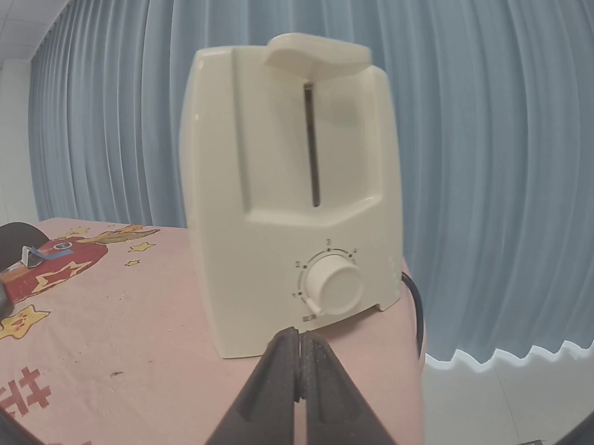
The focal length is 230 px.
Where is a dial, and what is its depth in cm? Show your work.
Location: (333, 284)
Endpoints: (301, 287), (362, 284)
Size in the image = sqrt((362 - 301)**2 + (287 - 284)**2) = 61 px
Physical size ~ 3.1 cm
Distance from the camera = focal length * physical size / size in the image = 230 * 3.1 / 61 = 11.7 cm
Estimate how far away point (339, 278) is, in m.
0.111
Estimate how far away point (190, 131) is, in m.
0.094
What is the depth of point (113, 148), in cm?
112.4
